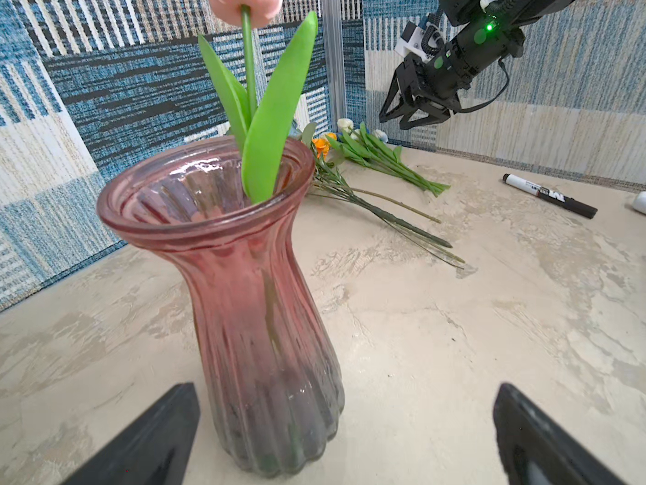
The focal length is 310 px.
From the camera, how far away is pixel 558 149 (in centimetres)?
54.7

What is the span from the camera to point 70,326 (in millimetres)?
386

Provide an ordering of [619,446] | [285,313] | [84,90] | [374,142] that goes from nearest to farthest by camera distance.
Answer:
[285,313]
[619,446]
[84,90]
[374,142]

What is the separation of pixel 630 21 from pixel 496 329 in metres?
0.48

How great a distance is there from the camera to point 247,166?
0.17 meters

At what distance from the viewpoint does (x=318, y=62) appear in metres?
0.76

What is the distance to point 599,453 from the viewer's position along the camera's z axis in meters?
0.22

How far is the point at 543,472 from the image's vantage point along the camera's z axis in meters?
0.07

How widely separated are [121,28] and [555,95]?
71.0 centimetres

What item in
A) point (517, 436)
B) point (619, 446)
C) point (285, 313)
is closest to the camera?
point (517, 436)

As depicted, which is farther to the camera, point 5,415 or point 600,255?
point 600,255

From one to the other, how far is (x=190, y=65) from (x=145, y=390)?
1.572ft

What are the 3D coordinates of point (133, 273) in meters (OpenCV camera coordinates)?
(-0.257, 0.038, 0.446)

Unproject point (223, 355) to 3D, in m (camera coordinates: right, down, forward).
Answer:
(-0.055, 0.059, 0.181)

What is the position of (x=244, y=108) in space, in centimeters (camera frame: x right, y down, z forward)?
(-4.3, -7.0, 17.1)

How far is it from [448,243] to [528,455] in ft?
1.20

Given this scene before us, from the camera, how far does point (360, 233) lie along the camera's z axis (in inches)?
18.37

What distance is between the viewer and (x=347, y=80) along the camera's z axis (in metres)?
0.79

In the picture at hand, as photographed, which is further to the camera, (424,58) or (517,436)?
(424,58)

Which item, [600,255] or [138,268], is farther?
[138,268]

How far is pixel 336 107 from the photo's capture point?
83.1 cm

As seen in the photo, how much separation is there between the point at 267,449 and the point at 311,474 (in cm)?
5.0

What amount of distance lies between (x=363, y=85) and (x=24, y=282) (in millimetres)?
732
